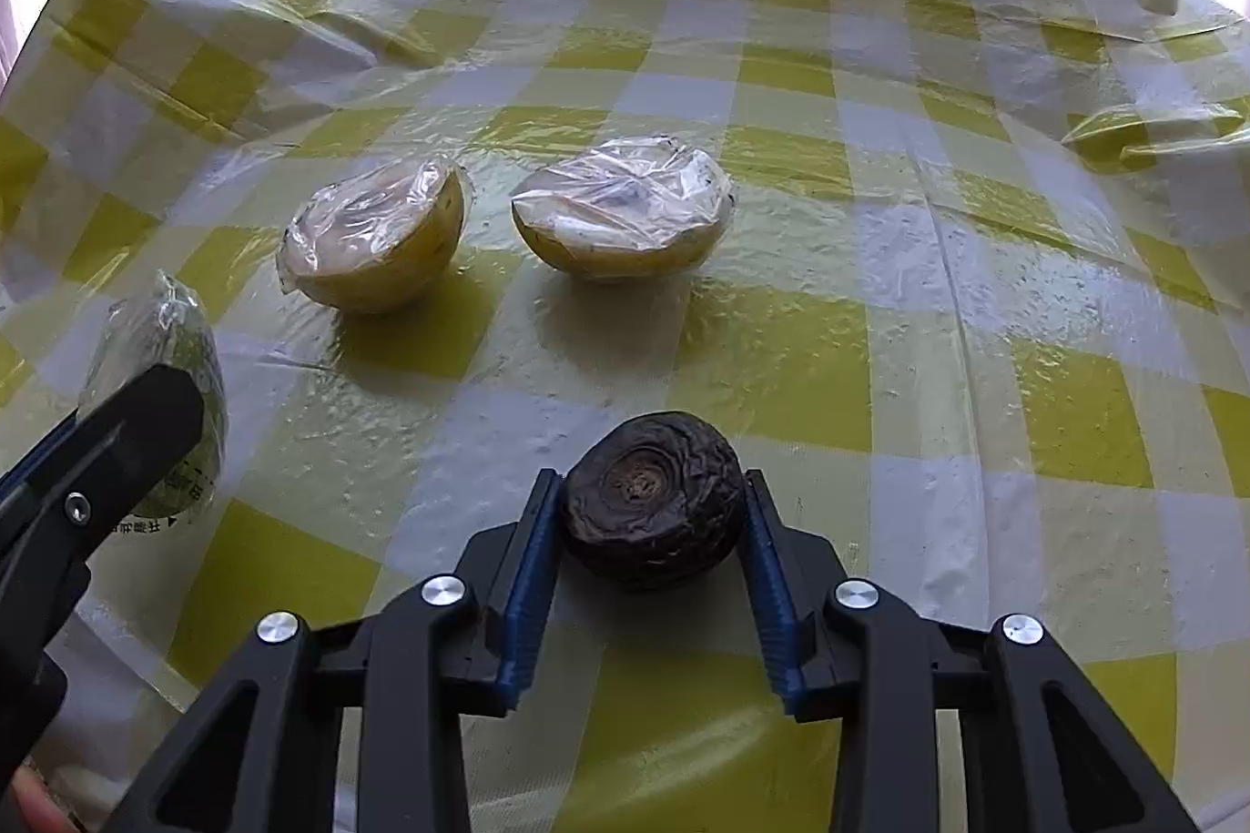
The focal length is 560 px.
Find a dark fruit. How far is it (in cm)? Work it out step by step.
Position in the image: (654, 500)
Opposite edges: (565, 507), (743, 494)
Apparent span = √((743 - 565)² + (507 - 494)²) = 178 px
Actual span ≈ 3.4 cm
Depth = focal length × actual span / apparent span = 560 × 3.4 / 178 = 10.7 cm
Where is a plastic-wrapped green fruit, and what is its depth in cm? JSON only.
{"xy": [173, 323], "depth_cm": 8.7}
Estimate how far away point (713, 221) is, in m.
0.149
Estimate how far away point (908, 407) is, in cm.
14.6
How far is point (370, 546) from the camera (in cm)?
11.8
